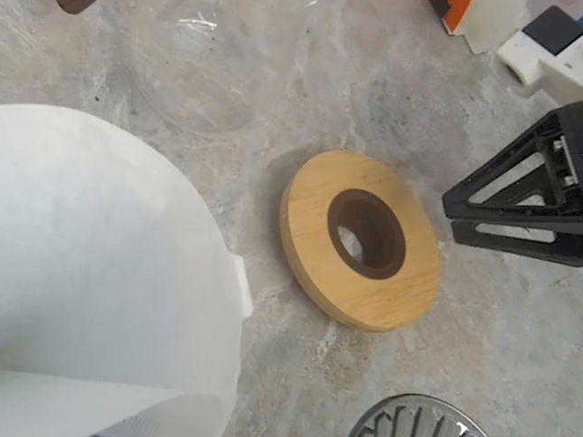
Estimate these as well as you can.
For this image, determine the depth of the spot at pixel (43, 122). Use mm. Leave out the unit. 165
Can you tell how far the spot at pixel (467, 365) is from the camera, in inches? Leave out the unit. 17.7
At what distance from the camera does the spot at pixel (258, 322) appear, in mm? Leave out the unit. 379
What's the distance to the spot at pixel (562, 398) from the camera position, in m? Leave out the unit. 0.486
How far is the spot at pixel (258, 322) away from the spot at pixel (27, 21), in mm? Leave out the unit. 240
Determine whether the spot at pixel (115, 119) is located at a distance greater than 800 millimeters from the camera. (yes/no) No.
